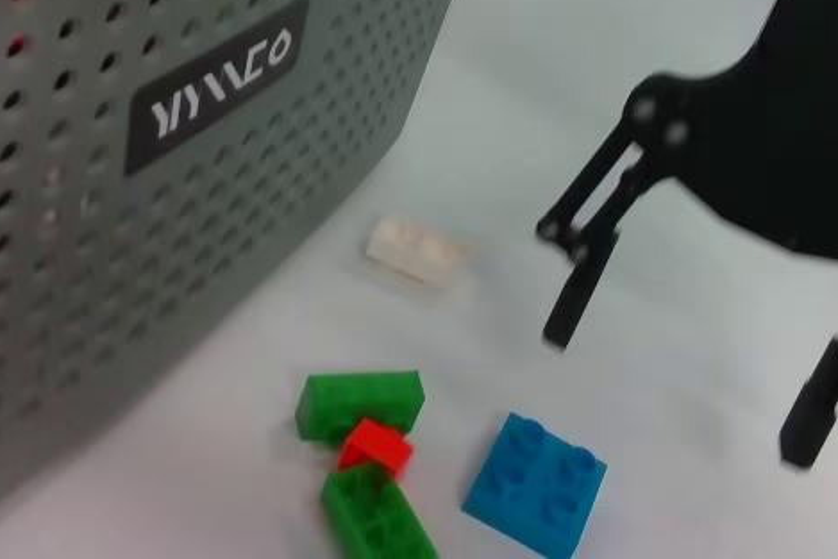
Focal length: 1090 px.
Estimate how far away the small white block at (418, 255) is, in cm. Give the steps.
True size: about 1.8 cm
Opposite edges: (408, 279), (430, 228)
Size in the image = sqrt((430 - 408)^2 + (279 - 228)^2) = 56 px
Distance from the camera = focal length * true size / size in the image = 1090 * 1.8 / 56 = 35.0 cm
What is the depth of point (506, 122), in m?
0.447
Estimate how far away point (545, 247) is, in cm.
38.7
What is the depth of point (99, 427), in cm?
26.4
